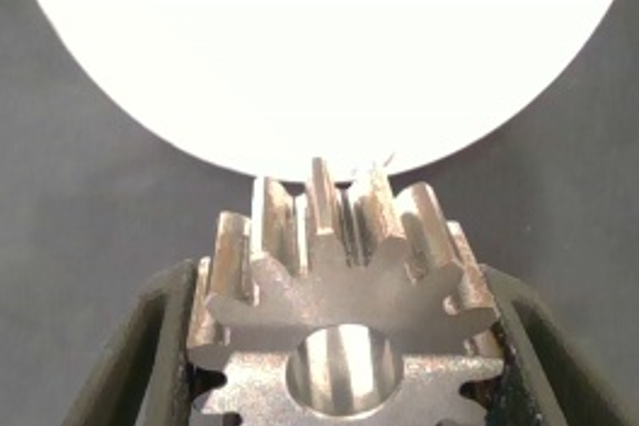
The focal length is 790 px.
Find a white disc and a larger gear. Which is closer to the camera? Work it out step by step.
White disc: pixel (279, 71), depth ~ 18.2 cm
Larger gear: pixel (344, 313), depth ~ 10.1 cm
Depths: 10.1 < 18.2
Answer: larger gear
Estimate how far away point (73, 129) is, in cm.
18.8
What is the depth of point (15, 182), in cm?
19.3
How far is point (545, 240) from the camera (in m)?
0.21
